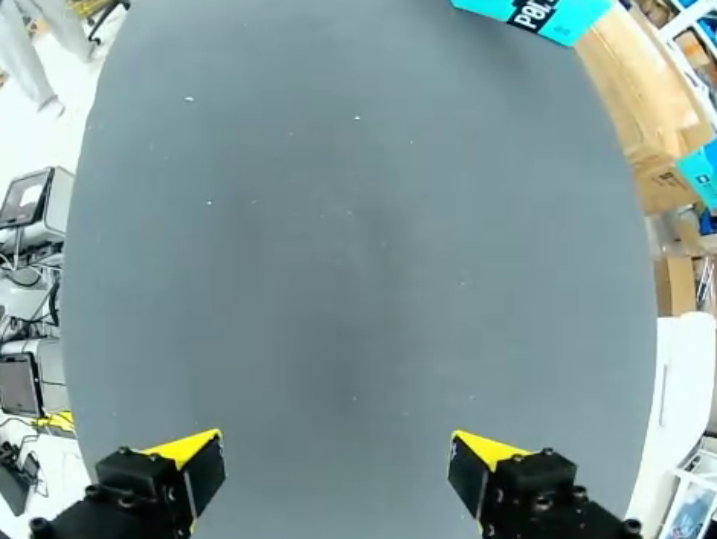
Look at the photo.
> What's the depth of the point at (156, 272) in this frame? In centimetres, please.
Around 22.0 centimetres.
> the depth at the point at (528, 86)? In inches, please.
Around 12.3 inches.
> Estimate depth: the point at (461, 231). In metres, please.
Around 0.262 metres.
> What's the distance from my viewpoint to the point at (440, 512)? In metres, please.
Around 0.225 metres.
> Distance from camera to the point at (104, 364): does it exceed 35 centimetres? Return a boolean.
False
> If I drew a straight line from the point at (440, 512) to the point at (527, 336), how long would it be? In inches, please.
Around 7.1 inches.
